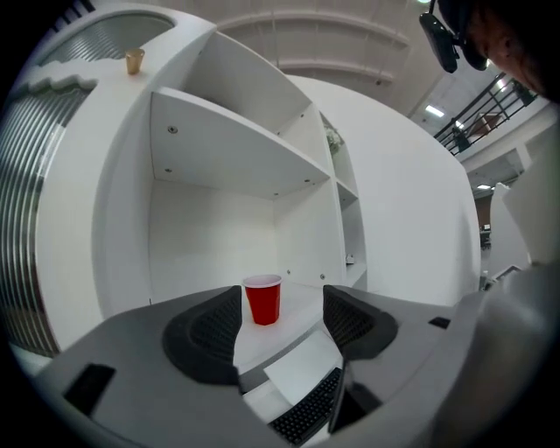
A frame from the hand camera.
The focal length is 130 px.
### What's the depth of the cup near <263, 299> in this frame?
190 millimeters

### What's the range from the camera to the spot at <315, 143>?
375 millimeters

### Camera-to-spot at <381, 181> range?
722 millimeters

